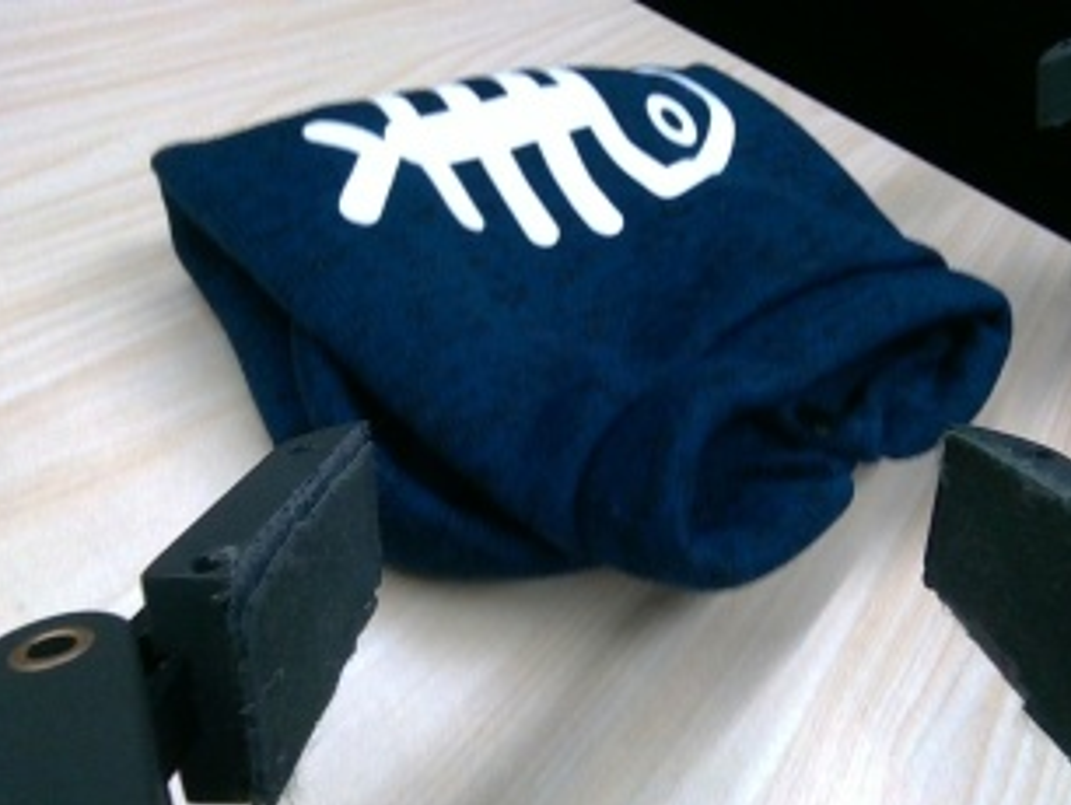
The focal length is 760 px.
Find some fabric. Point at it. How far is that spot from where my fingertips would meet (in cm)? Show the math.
Where the fingertips would meet: at (652, 470), depth: about 11.4 cm
Fabric: at (554, 267), depth: about 20.0 cm
Forward = object depth - fingertip depth = 20.0 - 11.4 = 8.6 cm
Right of the fingertips: about -1.8 cm
Down from the fingertips: about -4.8 cm
Distance = sqrt(forward^2 + right^2 + down^2) = sqrt(8.6^2 + (-1.8)^2 + (-4.8)^2) = 10.0 cm
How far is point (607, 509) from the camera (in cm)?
14.2
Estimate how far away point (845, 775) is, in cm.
16.5
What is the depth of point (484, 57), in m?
0.35
